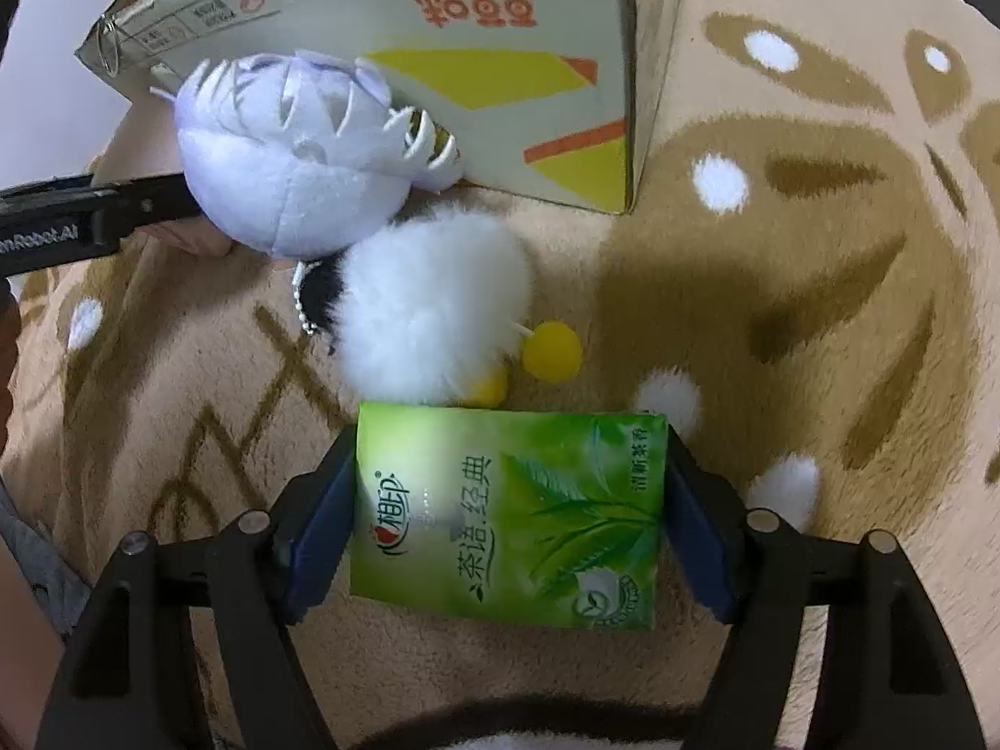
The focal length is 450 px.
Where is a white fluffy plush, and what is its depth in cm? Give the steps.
Location: (430, 304)
Edge pixels: (338, 296), (528, 314)
Size in pixels = √((528 − 338)² + (314 − 296)²) = 191 px
Physical size ≈ 4.7 cm
Depth = focal length × physical size / size in pixels = 450 × 4.7 / 191 = 11.1 cm
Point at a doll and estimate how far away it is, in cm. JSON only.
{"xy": [299, 158], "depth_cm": 7.9}
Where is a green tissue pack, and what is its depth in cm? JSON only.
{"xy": [510, 516], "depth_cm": 8.8}
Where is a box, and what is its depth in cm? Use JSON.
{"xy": [438, 49], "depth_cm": 8.7}
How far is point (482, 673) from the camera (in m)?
0.102
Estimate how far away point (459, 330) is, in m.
0.102
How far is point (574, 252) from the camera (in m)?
0.139
